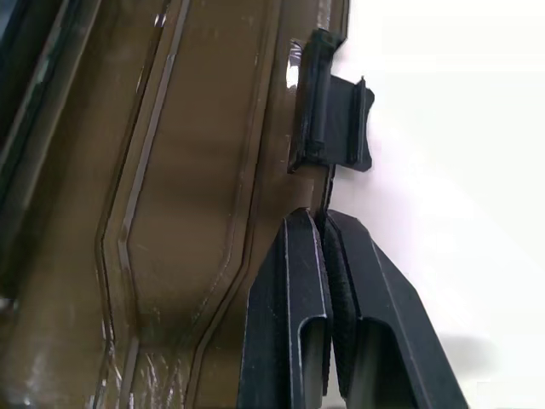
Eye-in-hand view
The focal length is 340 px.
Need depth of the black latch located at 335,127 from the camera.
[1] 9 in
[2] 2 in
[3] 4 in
3
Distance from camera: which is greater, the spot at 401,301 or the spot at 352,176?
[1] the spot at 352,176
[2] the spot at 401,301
1
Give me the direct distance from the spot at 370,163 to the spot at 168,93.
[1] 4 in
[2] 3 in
2
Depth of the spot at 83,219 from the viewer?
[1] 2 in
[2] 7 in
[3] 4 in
3
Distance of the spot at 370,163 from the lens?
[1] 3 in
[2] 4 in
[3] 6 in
2
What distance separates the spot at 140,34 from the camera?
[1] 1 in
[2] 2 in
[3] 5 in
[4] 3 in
3
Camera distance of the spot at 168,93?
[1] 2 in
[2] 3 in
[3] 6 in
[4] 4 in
4
